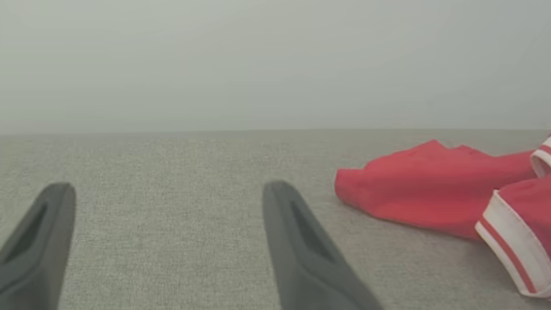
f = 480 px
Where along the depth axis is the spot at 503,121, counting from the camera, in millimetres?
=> 721 millimetres.
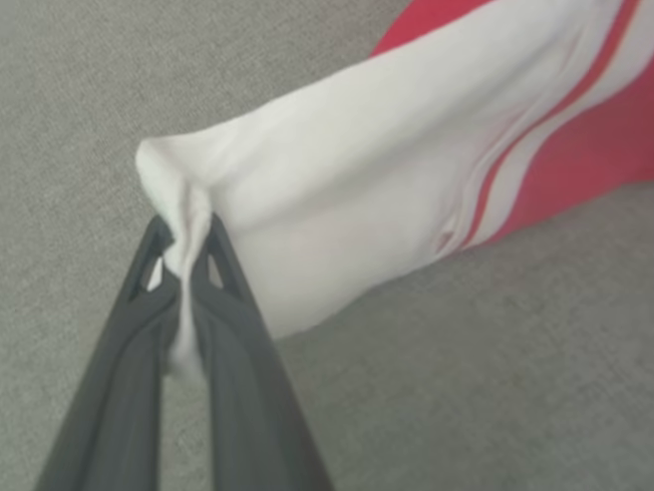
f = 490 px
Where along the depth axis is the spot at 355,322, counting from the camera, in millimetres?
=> 182 millimetres.
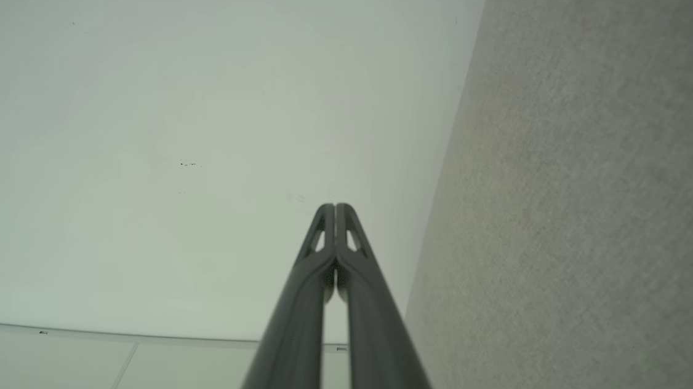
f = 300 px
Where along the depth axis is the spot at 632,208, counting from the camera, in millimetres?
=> 135 millimetres.
